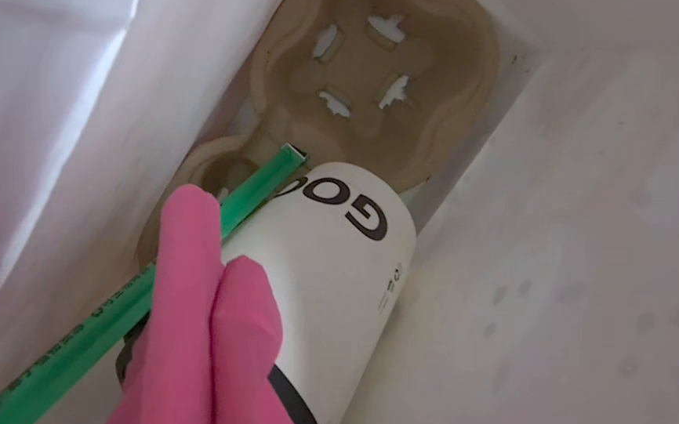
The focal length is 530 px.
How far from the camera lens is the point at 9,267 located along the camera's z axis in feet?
0.32

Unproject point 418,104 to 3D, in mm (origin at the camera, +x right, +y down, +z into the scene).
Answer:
(37, -53, 283)

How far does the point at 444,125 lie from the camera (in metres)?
0.28

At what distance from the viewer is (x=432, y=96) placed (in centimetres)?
27.8

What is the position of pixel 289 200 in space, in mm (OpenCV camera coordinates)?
(-22, -5, 223)

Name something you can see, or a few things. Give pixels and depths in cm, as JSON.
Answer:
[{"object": "magenta-pink napkin", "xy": [190, 422], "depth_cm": 7.4}, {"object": "green straw", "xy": [92, 333], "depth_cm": 14.2}, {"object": "pulp carrier", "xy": [379, 32], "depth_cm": 27.9}, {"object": "lidded white cup", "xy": [338, 274], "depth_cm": 20.5}]

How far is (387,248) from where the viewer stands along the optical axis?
22.8 cm

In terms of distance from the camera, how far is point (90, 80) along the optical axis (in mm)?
83

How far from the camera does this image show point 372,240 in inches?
8.78

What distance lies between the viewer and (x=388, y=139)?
293 mm

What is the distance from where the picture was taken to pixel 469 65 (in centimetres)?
26.6
